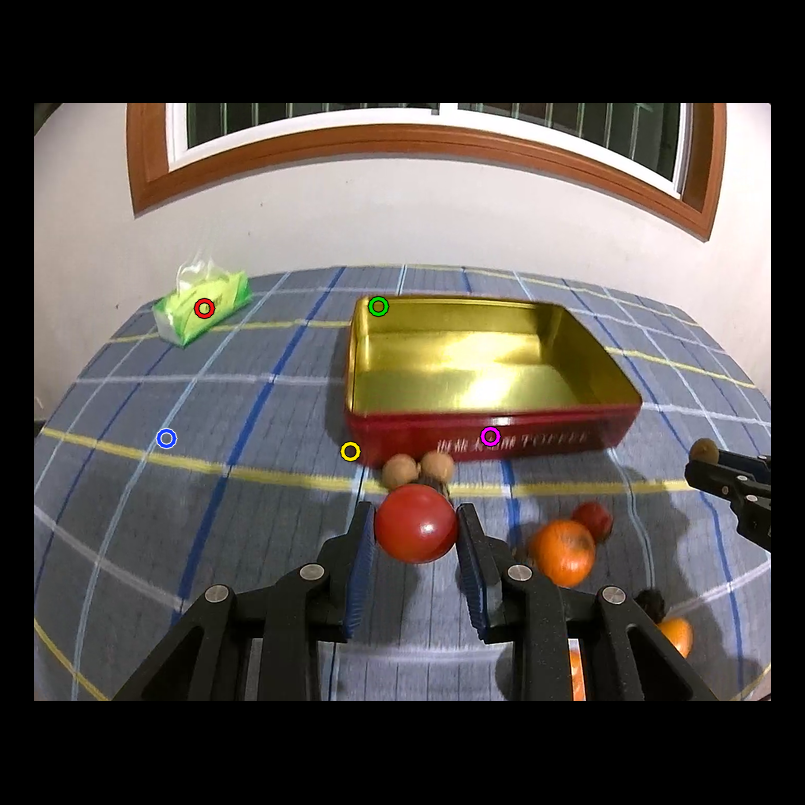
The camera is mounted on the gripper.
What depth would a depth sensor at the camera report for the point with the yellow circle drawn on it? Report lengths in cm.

The point with the yellow circle drawn on it is at a depth of 23.3 cm.

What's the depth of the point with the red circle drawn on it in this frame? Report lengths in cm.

The camera is separated from the point with the red circle drawn on it by 36.1 cm.

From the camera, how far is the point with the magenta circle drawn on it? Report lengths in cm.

From where the picture was taken, the point with the magenta circle drawn on it is about 20.7 cm away.

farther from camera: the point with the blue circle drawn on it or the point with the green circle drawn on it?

Comparing the point with the blue circle drawn on it with the point with the green circle drawn on it, the object at greater depth is the point with the green circle drawn on it.

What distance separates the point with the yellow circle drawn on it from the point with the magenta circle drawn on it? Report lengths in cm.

The vector from the point with the yellow circle drawn on it to the point with the magenta circle drawn on it has a length of 10.1 cm.

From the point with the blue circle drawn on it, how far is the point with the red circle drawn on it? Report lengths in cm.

The actual distance between the point with the blue circle drawn on it and the point with the red circle drawn on it is close to 20.6 cm.

